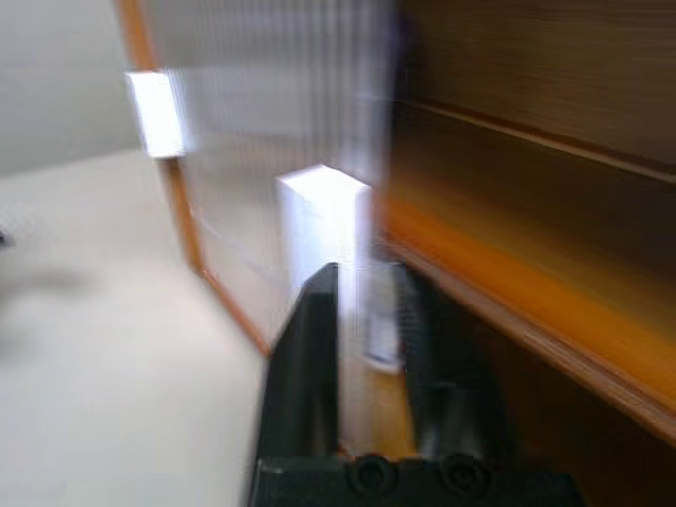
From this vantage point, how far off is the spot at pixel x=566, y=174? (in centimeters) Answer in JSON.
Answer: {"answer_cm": 9.8}
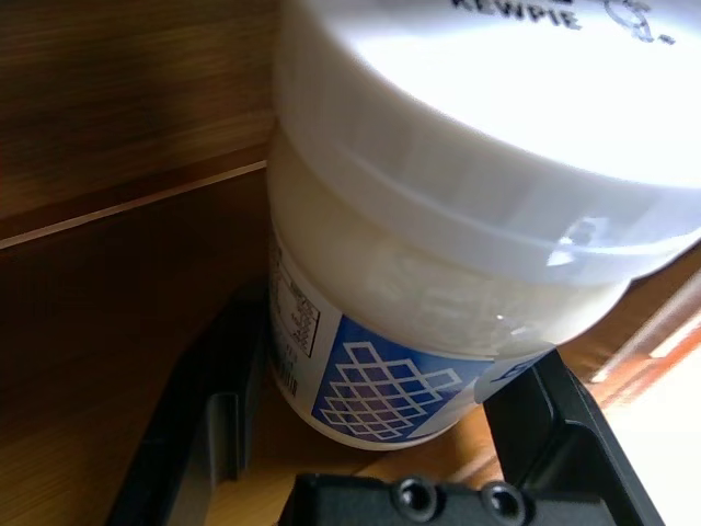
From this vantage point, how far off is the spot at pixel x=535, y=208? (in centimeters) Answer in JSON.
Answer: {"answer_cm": 4.5}
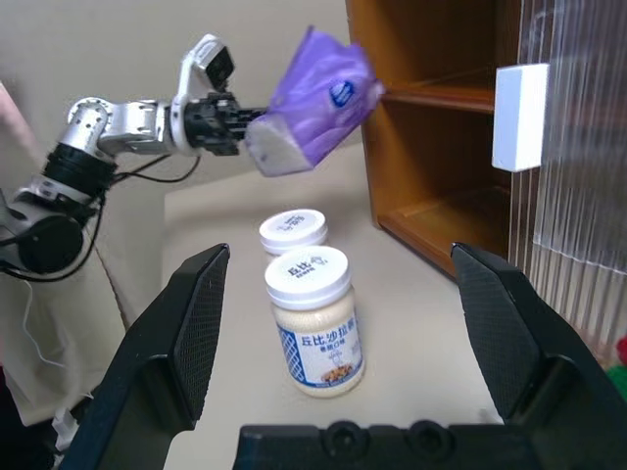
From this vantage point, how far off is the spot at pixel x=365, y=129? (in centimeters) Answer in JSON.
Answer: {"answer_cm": 40.0}
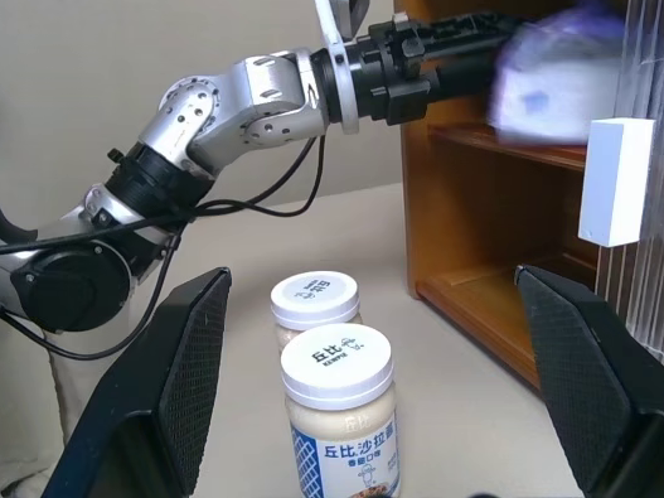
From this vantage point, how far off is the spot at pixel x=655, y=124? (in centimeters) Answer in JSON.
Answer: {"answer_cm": 21.1}
